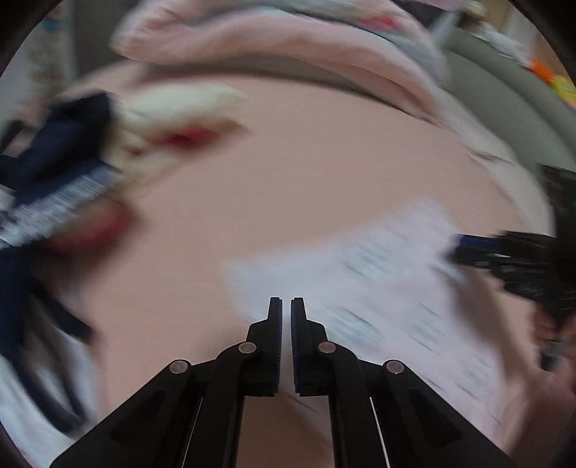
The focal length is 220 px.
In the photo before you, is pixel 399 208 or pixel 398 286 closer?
pixel 398 286

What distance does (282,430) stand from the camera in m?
0.134

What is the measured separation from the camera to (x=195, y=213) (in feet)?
0.743

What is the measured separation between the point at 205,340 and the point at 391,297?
186mm

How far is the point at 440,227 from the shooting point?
11.14 inches

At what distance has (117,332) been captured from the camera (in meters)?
0.148

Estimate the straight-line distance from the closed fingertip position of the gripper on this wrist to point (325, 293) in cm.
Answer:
8.4

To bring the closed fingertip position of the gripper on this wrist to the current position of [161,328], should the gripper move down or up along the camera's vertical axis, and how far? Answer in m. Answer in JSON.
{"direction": "down", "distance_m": 0.037}

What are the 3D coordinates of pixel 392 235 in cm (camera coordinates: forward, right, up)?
(25.4, 13.3, 1.1)

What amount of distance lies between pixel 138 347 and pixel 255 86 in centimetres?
54.5

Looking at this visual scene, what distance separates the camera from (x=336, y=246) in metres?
0.234

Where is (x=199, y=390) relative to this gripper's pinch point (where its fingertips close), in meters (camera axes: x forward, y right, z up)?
(-0.065, -0.031, -0.019)

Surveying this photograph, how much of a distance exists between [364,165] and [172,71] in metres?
0.586

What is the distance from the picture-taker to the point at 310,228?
0.241 metres

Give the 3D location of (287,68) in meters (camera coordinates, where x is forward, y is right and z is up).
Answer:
(0.438, 0.006, 0.448)

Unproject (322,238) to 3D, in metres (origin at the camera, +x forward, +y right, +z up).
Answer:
(0.237, 0.040, 0.007)

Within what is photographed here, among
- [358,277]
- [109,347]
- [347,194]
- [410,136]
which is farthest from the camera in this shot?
[410,136]

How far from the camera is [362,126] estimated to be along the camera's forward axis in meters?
0.400

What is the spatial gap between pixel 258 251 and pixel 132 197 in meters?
0.172

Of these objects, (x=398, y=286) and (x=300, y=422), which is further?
(x=398, y=286)

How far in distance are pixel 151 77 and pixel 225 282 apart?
672mm

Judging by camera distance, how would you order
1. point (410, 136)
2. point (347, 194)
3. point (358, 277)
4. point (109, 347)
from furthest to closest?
point (410, 136) > point (347, 194) > point (358, 277) > point (109, 347)

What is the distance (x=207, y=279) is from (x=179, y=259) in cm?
3.5

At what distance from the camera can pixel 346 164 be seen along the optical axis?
315mm

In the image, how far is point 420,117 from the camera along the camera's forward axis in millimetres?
538

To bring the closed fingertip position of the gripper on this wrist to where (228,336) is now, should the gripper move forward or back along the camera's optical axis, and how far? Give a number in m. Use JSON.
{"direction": "forward", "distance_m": 0.040}

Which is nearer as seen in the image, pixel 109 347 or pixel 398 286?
pixel 109 347
